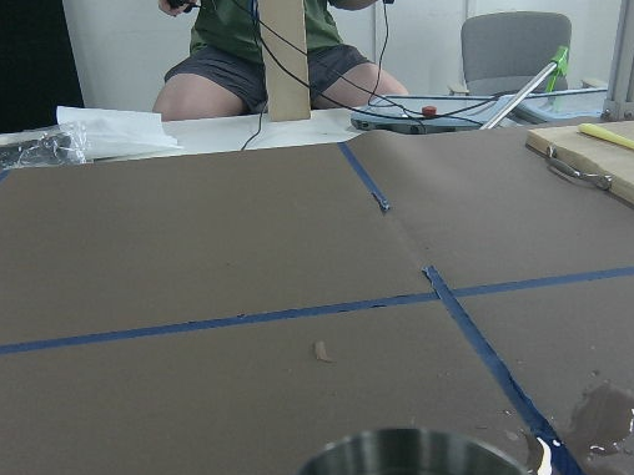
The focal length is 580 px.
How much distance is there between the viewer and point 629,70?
728 mm

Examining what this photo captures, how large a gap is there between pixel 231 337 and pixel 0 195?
405 millimetres

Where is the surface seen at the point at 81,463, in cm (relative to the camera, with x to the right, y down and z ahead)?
(-10.8, 10.4, 26.7)

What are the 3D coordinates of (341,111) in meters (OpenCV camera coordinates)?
(0.058, -0.299, 1.384)

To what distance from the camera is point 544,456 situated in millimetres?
251

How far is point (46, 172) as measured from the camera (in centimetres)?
69.3

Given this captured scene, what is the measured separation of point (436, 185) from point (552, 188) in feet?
0.361

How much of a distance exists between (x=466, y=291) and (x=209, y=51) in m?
1.381

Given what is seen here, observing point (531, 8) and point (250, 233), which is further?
point (531, 8)

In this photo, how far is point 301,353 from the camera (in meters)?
0.333

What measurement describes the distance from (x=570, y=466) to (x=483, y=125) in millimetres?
936

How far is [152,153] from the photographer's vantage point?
1.132 m

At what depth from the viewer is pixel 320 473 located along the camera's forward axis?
0.108 metres

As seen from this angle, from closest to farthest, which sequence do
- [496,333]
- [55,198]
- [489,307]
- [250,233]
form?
[496,333] < [489,307] < [250,233] < [55,198]

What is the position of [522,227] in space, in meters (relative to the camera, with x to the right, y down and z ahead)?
(0.169, -0.008, 0.474)

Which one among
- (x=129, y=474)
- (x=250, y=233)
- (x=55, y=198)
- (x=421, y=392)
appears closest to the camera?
(x=129, y=474)

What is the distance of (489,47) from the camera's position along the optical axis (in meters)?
2.310

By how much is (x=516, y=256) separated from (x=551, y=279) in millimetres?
41

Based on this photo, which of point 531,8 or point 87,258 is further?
point 531,8

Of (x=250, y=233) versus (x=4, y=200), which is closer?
(x=250, y=233)

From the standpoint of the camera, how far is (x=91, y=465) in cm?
26.5

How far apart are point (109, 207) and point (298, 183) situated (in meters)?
0.188

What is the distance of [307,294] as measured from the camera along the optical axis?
395 millimetres
